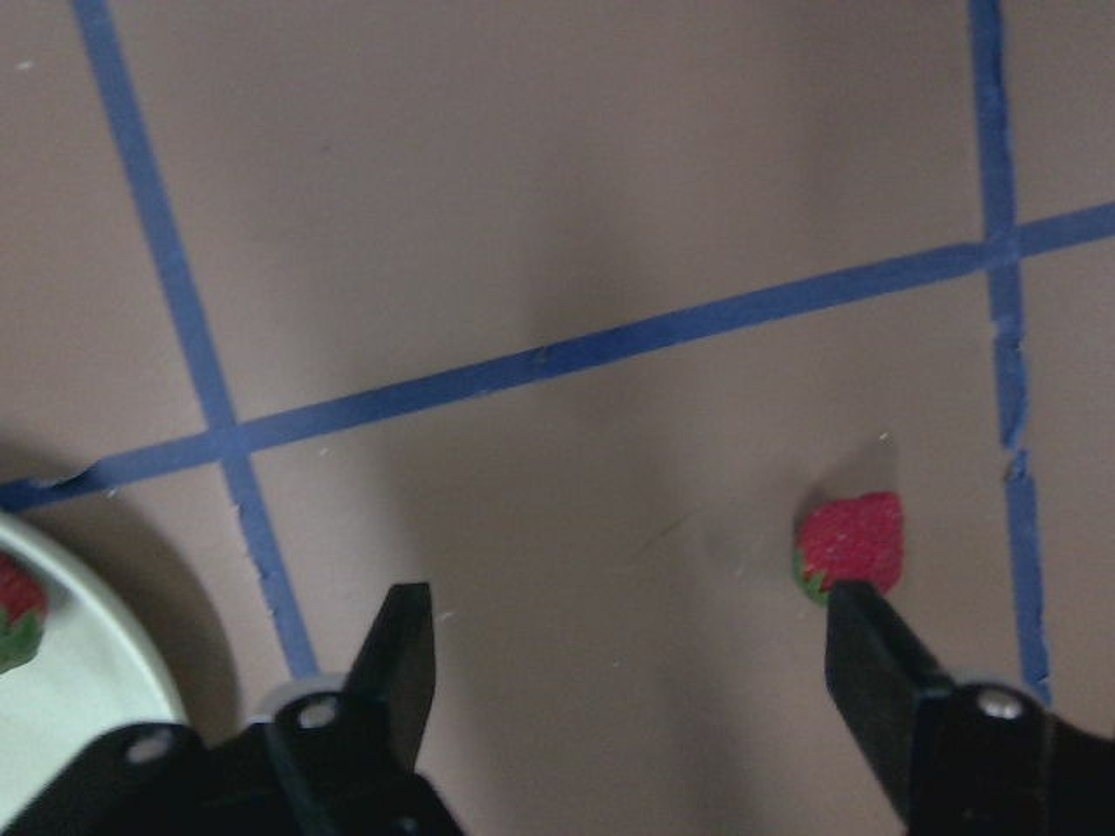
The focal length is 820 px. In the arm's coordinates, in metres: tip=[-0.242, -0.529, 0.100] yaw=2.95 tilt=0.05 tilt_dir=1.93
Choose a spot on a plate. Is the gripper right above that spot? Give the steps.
Plate: at (98, 678)
Spot straight below the gripper: (607, 461)
Offset right in the picture ≈ -0.165 m
Offset up in the picture ≈ -0.067 m
Picture right, in the arm's axes = (cos(yaw), sin(yaw)) = (cos(2.95), sin(2.95)) = (-0.982, 0.190)
Picture up, in the arm's axes = (-sin(yaw), cos(yaw)) = (-0.190, -0.982)
Move = offset right × picture right + offset up × picture up = -0.165 × (-0.982, 0.190) + (-0.067) × (-0.190, -0.982) = (0.175, 0.034) m
Goal = tip + move = (-0.242, -0.529) + (0.175, 0.034) = (-0.067, -0.495) m
Length of the move = √(0.175² + 0.034²) = 0.178 m
Lined up (within 0.02 m)? 0.178 ≥ 0.02, so no
